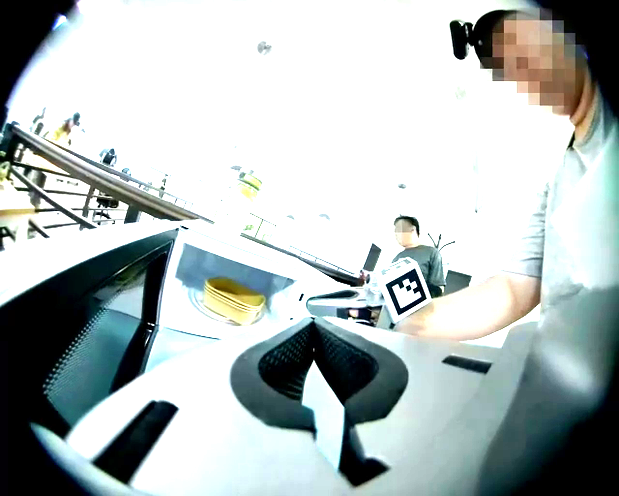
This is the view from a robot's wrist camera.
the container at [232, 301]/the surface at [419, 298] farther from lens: container at [232, 301]
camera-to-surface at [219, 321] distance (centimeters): 32
